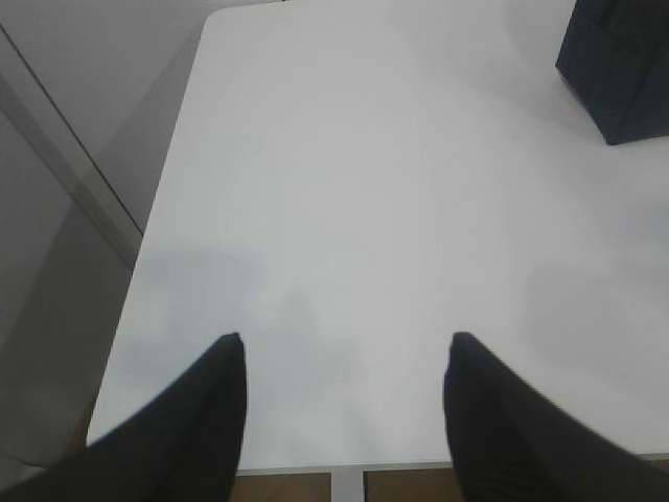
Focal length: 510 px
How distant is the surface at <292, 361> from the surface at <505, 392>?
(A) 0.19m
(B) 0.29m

B

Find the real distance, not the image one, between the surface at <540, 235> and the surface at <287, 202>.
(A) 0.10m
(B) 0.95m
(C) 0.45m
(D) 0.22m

D

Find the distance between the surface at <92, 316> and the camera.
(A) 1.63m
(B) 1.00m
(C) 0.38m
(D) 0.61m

B

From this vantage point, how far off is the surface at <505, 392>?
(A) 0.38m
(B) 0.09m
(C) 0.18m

B

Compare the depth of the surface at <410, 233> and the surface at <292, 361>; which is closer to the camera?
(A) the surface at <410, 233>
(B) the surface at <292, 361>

B

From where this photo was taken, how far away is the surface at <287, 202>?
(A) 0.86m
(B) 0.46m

B

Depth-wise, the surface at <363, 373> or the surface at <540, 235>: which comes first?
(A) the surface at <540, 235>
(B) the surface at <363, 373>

B

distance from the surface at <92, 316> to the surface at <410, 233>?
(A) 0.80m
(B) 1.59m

A

